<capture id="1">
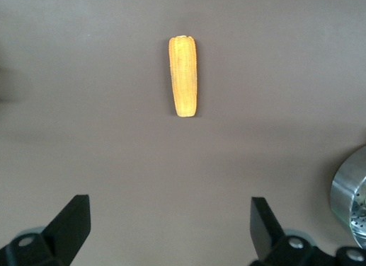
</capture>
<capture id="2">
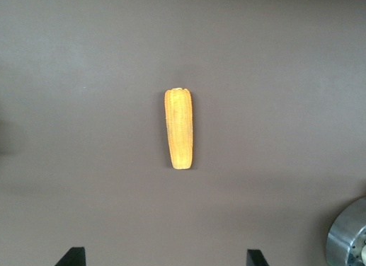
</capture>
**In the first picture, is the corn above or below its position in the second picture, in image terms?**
Above.

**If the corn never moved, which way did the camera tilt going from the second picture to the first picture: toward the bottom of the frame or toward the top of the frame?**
Toward the bottom of the frame.

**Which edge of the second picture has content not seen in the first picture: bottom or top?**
Top.

